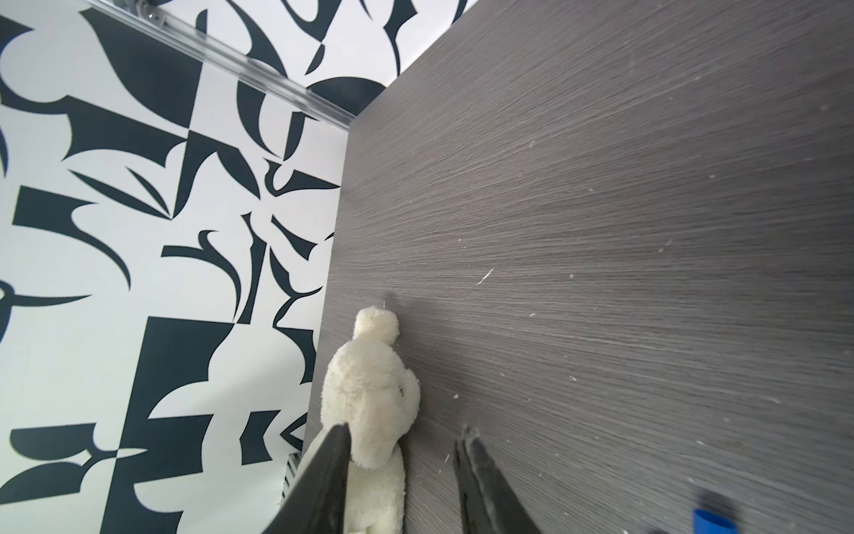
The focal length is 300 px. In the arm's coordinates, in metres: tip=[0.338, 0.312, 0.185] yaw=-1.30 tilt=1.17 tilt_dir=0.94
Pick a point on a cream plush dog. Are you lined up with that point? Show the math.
Cream plush dog: pixel (372, 392)
Where the gripper would land if lowered vertically: (637, 415)
Error right in the picture ≈ -0.183 m
Error up in the picture ≈ 0.009 m
Picture right, in the arm's axes = (cos(yaw), sin(yaw)) = (cos(-1.30), sin(-1.30)) = (0.267, -0.964)
Picture up, in the arm's axes = (-sin(yaw), cos(yaw)) = (0.964, 0.267)
Move = error right × picture right + error up × picture up = -0.183 × (0.267, -0.964) + 0.009 × (0.964, 0.267) = (-0.040, 0.179) m
Target = tip + move = (0.338, 0.312) + (-0.040, 0.179) = (0.298, 0.491) m
Distance to move = √((-0.040)² + 0.179²) = 0.183 m
Lined up (within 0.02 m)? 0.183 ≥ 0.02, so no
